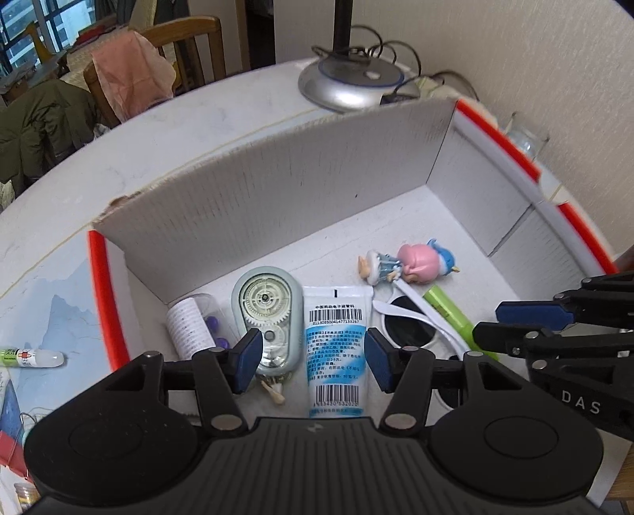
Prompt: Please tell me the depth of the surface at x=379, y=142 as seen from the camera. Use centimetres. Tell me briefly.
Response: Looks like 21 cm.

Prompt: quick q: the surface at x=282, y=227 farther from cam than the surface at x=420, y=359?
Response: Yep

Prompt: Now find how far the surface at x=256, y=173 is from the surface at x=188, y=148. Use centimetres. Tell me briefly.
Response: 20 cm

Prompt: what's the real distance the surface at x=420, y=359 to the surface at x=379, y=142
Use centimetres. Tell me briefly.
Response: 17 cm

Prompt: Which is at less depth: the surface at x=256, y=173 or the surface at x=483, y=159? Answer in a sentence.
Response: The surface at x=256, y=173 is closer.

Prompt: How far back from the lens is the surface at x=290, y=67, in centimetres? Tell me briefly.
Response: Approximately 43 cm.

